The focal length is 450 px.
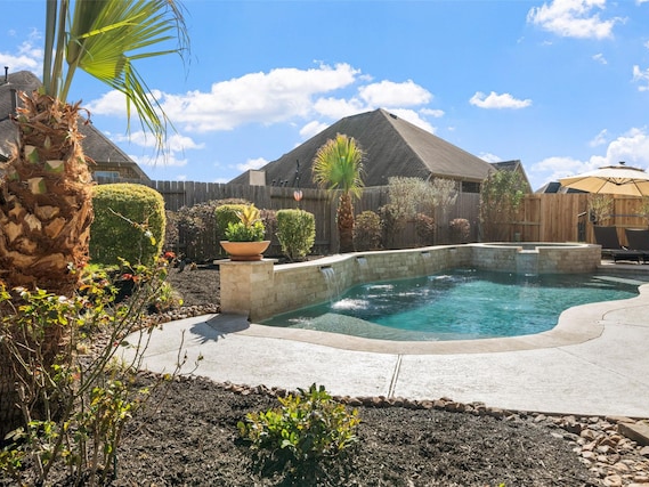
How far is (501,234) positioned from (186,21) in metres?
18.1

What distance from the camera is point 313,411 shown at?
90.8 inches

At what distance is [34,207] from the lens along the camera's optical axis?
2.37 meters

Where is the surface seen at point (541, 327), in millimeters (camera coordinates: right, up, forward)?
(3202, -1245, 6607)

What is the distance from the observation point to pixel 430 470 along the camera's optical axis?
223cm

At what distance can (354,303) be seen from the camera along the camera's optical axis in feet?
27.8

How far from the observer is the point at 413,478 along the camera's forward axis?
85.0 inches

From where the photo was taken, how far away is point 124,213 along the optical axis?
7192 mm

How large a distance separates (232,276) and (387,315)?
2.71 m

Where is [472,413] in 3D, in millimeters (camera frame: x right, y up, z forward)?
(989, -1131, 2989)

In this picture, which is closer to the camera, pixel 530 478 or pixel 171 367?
pixel 530 478

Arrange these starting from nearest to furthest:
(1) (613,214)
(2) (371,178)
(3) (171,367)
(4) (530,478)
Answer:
(4) (530,478)
(3) (171,367)
(1) (613,214)
(2) (371,178)

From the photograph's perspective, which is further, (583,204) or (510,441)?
(583,204)

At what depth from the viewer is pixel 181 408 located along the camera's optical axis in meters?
2.92

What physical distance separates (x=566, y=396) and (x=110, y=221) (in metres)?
6.67

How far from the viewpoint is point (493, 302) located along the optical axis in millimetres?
8688

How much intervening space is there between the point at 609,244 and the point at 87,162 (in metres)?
16.1

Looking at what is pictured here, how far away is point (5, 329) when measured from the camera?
2.19m

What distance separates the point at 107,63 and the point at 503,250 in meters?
12.8

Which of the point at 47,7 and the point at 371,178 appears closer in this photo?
the point at 47,7

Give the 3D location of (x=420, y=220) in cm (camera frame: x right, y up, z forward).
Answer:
(341, 81, 1595)

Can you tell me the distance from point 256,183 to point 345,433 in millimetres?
23161

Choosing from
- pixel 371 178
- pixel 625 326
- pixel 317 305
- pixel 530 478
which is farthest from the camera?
pixel 371 178
